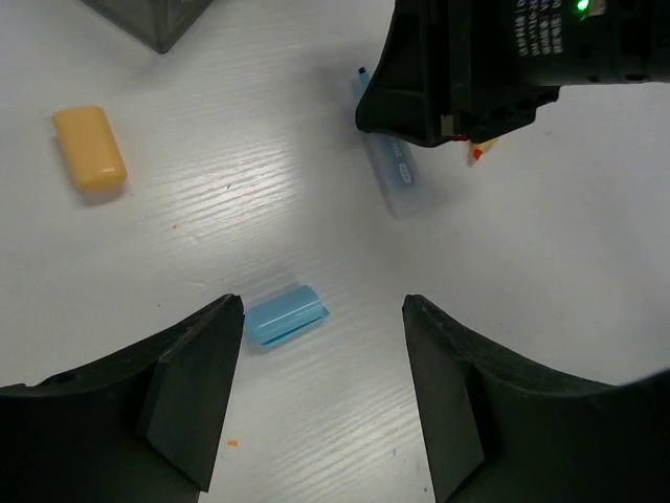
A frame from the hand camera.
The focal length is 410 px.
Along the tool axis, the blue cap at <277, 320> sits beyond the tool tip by 2.6 cm.
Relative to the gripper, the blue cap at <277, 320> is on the left.
